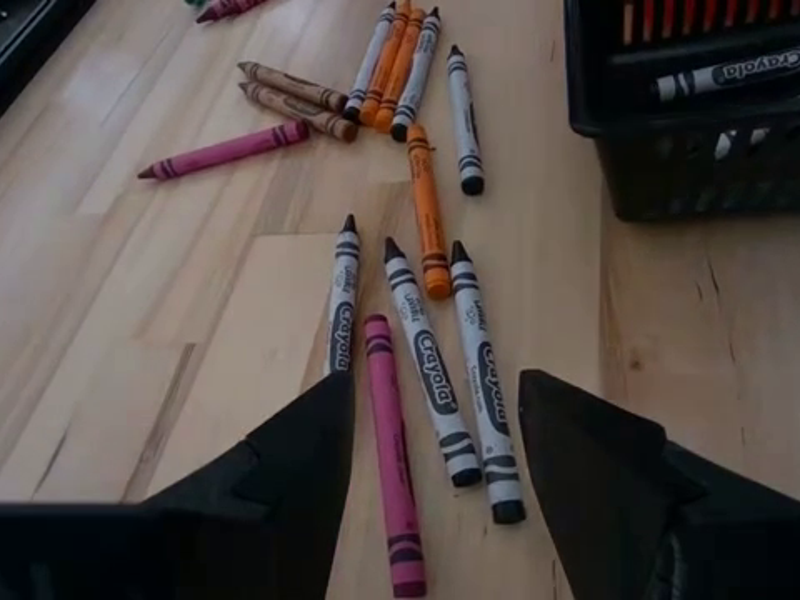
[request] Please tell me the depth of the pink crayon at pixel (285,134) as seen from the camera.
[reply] ~24.9cm
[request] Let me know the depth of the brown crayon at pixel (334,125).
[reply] ~24.1cm
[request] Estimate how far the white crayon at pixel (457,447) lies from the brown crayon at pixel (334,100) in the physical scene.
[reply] ~17.4cm
